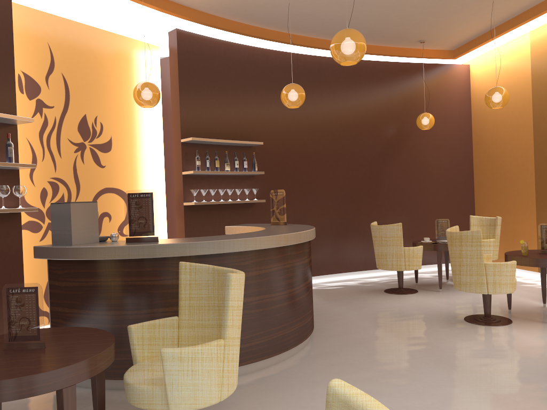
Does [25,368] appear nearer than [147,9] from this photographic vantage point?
Yes

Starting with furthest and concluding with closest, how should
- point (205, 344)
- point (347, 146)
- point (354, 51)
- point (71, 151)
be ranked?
point (347, 146) > point (71, 151) > point (354, 51) > point (205, 344)

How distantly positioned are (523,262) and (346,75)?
4.48 m

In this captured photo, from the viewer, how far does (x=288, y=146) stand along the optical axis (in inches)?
302

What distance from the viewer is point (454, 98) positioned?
8811 mm

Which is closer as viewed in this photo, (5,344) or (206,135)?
(5,344)

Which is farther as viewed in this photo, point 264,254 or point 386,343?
point 386,343

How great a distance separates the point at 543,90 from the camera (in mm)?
7180

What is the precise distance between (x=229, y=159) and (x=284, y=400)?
4348 mm

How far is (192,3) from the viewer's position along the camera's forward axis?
243 inches

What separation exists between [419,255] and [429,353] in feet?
8.52

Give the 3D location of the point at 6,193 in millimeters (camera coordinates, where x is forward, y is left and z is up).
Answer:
(4394, 2480, 107)

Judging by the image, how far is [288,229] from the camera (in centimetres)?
458

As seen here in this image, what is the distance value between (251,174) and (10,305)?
16.4ft

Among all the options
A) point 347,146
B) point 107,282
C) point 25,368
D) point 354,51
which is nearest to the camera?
point 25,368

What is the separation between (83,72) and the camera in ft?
20.2

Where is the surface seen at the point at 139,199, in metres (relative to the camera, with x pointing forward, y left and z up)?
(3.73, 1.06, 0.04)

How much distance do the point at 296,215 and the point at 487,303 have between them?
3.39m

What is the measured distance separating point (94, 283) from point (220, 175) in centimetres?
356

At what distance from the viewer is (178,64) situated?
6.49m

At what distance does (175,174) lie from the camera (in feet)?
21.7

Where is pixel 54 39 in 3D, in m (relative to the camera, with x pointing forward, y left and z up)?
(5.86, 2.71, 2.05)

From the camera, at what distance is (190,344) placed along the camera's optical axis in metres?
2.96
